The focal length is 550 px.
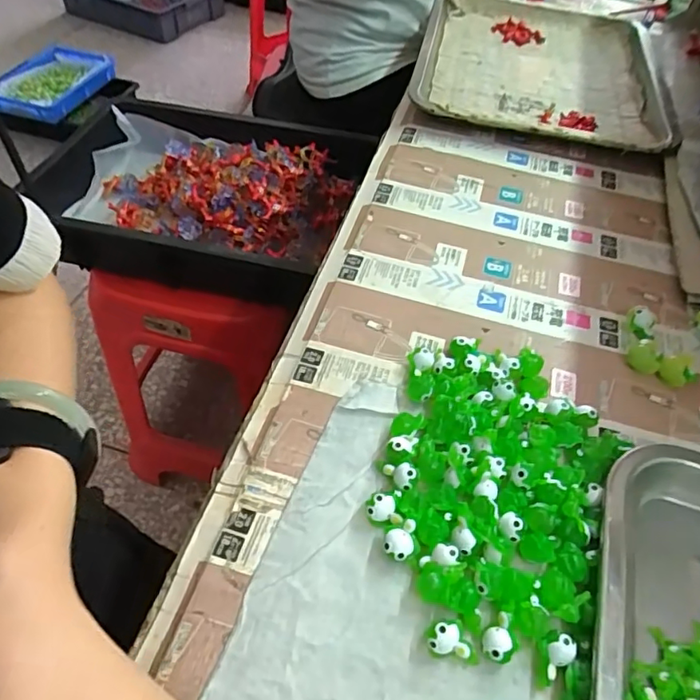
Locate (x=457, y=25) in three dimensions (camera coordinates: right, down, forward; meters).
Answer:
(0.132, -0.397, 0.672)

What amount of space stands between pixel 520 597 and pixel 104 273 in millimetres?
683

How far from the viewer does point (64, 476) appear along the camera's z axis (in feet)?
0.66

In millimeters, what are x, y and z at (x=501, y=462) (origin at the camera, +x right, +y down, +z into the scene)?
(83, 61, 299)

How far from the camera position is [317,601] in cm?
26.5

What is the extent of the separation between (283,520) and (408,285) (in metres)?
0.19

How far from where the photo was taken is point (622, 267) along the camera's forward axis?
0.43 metres

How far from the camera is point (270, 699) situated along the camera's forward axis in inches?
9.42

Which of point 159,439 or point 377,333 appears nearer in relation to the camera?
point 377,333

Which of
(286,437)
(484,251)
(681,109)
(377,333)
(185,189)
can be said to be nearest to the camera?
(286,437)

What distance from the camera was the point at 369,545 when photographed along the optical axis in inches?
11.19

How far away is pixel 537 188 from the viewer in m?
0.48

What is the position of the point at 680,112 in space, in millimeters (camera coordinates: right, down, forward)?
(332, -239, 549)

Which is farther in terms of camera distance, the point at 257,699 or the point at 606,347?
the point at 606,347

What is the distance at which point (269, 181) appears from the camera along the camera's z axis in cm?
78.2

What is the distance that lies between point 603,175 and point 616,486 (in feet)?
1.09

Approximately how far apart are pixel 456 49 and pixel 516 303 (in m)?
0.39

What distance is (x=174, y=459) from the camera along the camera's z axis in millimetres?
985

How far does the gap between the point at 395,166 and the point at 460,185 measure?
6.0cm

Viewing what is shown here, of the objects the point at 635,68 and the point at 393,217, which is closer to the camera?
the point at 393,217

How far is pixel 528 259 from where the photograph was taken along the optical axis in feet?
1.41

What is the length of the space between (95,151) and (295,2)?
17.79 inches

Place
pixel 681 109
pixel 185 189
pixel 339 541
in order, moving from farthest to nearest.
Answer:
pixel 185 189
pixel 681 109
pixel 339 541
